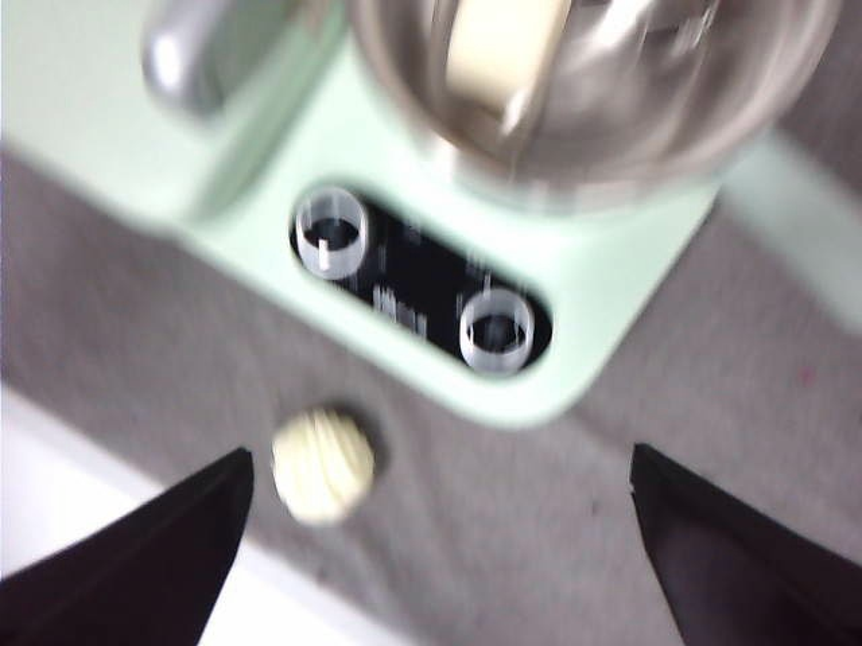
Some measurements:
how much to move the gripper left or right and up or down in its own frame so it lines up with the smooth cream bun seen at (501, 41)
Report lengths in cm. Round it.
Right 2cm, up 9cm.
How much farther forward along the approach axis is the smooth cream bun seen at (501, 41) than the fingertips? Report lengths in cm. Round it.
13cm.
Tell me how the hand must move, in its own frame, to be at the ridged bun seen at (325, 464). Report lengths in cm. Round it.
Left 6cm, down 12cm, forward 17cm.
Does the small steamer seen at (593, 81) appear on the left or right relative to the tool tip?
Right.
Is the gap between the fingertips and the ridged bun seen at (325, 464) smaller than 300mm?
Yes.
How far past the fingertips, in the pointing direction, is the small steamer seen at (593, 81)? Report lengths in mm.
150mm.
